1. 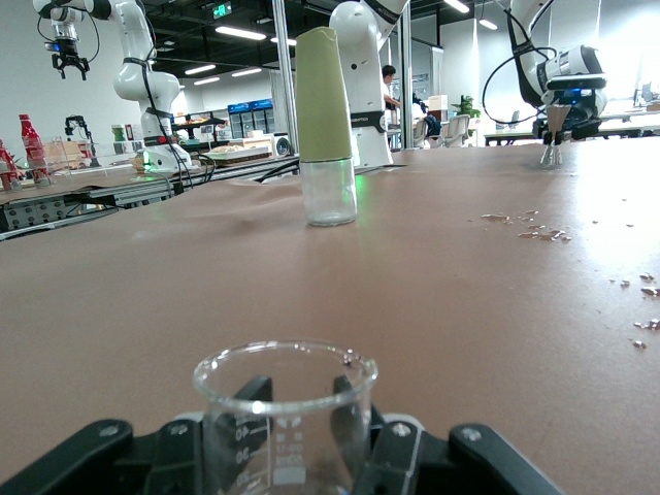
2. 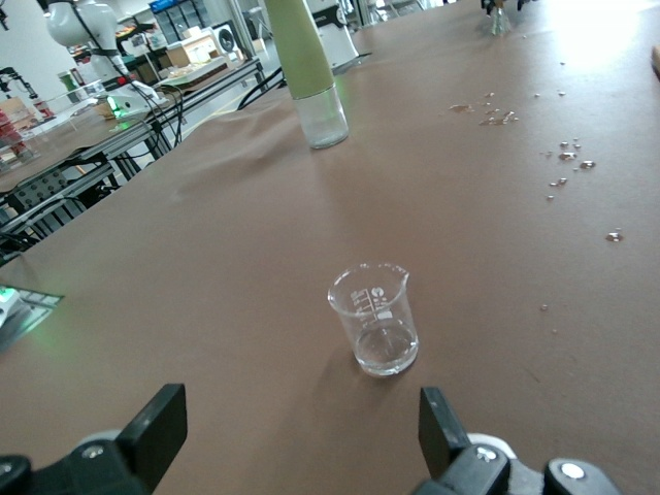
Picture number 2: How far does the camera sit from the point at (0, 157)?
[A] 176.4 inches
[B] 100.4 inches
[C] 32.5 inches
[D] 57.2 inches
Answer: [D] 57.2 inches
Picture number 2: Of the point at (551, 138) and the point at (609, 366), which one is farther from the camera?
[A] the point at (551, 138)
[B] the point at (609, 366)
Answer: [A] the point at (551, 138)
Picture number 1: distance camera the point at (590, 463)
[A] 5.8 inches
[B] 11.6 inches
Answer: [A] 5.8 inches
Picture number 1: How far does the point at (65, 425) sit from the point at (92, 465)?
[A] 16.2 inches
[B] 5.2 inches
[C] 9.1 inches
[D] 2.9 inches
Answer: [B] 5.2 inches
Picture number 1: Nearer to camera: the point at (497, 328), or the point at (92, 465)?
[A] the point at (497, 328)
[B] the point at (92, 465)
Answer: [B] the point at (92, 465)
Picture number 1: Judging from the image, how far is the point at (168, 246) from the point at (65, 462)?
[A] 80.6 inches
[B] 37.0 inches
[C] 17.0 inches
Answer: [C] 17.0 inches
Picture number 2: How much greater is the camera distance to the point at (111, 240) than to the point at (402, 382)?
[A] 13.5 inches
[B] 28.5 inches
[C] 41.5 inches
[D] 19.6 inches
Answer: [A] 13.5 inches
